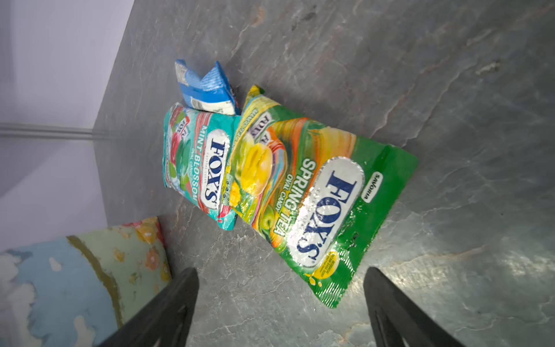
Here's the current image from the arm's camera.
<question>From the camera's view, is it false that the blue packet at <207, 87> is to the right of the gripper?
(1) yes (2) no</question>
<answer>(1)</answer>
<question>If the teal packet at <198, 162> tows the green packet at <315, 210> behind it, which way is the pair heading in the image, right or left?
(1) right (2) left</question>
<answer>(2)</answer>
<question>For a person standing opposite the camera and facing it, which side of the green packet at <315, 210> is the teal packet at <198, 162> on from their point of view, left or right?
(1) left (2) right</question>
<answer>(2)</answer>
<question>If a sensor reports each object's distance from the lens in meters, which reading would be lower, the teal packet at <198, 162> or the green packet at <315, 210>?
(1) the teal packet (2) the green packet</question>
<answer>(2)</answer>
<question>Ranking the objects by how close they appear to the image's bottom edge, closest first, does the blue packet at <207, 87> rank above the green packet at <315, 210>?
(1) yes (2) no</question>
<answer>(2)</answer>
